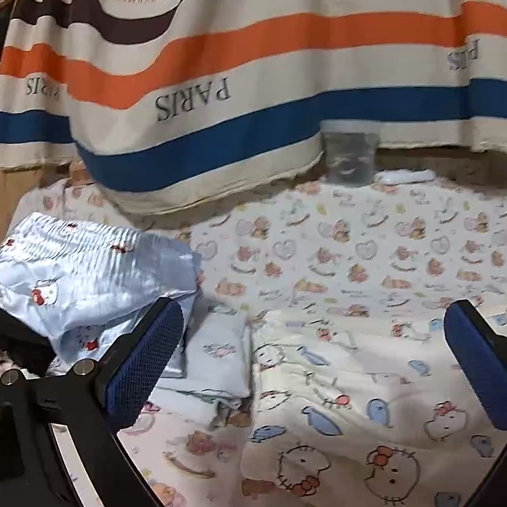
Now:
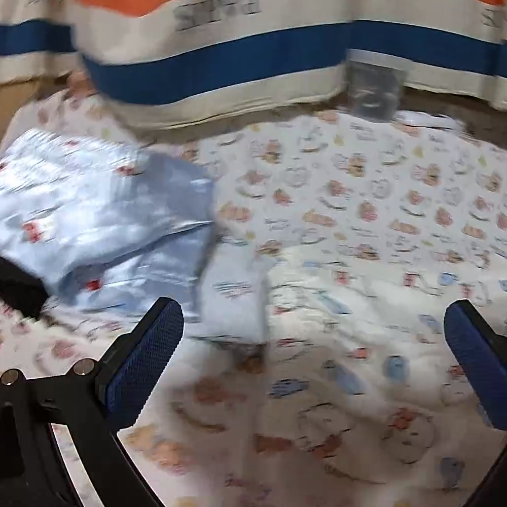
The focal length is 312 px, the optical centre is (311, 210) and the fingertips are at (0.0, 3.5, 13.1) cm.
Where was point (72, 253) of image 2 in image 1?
[71, 315]
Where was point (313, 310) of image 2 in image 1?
[294, 364]
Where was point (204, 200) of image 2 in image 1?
[191, 273]
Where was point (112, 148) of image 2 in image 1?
[108, 230]
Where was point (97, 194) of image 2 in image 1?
[93, 267]
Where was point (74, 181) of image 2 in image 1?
[74, 257]
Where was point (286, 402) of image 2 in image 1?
[266, 445]
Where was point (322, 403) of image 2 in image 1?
[300, 445]
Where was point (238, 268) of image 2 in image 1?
[227, 333]
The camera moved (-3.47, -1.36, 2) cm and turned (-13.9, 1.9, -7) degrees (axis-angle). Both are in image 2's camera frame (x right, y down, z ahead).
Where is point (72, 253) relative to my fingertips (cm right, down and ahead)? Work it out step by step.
In image 1: (71, 315)
Lens distortion: too large to triangulate
Depth: about 15.1 cm
Right of the camera: about -14.9 cm
Down from the camera: about 2.7 cm
Offset = (right, down, depth) - fingertips = (-14.9, 2.7, 15.1) - (0.0, 3.5, 13.1) = (-14.9, -0.8, 2.0) cm
Between the fingers? no
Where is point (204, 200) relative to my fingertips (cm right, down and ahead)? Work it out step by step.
In image 1: (191, 273)
Lens distortion: too large to triangulate
Depth: about 24.7 cm
Right of the camera: about -8.8 cm
Down from the camera: about -0.9 cm
Offset = (right, down, depth) - fingertips = (-8.8, -0.9, 24.7) - (0.0, 3.5, 13.1) = (-8.8, -4.4, 11.6) cm
Between the fingers? no
